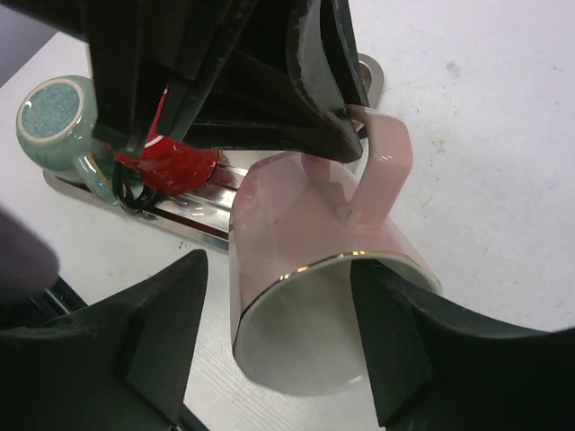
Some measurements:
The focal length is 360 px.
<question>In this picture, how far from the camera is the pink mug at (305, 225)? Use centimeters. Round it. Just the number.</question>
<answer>13</answer>
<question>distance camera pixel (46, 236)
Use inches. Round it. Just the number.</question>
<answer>16</answer>
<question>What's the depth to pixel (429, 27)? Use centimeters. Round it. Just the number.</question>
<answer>40</answer>
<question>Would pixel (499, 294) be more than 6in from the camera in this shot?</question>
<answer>yes</answer>
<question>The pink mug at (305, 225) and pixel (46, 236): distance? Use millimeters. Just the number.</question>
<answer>386</answer>
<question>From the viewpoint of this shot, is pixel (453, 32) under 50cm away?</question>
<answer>yes</answer>
